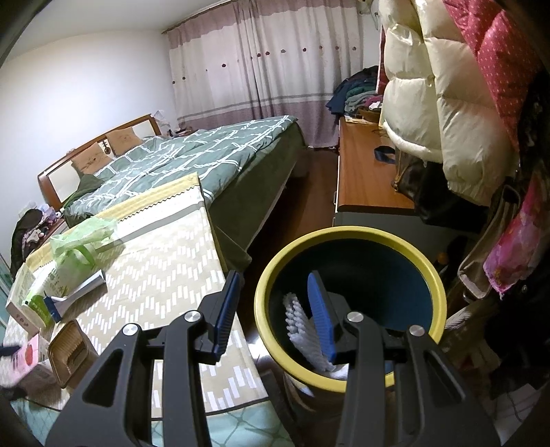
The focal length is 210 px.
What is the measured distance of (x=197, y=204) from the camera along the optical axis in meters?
0.332

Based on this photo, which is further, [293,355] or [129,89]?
[129,89]

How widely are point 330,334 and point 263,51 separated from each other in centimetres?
318.7

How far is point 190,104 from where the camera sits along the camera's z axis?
285.1 centimetres

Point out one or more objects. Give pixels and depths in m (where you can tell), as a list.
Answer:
- wooden desk [361,171]: 0.749 m
- yellow-rimmed bin [347,237]: 0.306 m
- brown tray [69,350]
- bed [193,158]: 1.247 m

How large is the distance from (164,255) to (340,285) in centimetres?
27.6

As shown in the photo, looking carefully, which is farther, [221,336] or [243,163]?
[243,163]

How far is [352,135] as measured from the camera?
1.190 meters

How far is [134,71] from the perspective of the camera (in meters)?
1.958

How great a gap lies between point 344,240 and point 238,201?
27.91 inches

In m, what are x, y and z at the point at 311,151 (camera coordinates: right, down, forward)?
(0.536, -1.010, 2.771)

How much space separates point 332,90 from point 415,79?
2.626 m

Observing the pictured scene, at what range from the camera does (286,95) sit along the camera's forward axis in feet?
8.130

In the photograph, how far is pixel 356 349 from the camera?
60 mm

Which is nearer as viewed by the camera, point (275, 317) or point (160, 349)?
point (160, 349)

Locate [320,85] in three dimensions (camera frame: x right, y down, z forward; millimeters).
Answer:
(617, -1818, 2272)

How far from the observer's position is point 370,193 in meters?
0.617

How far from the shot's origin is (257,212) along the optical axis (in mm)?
1121
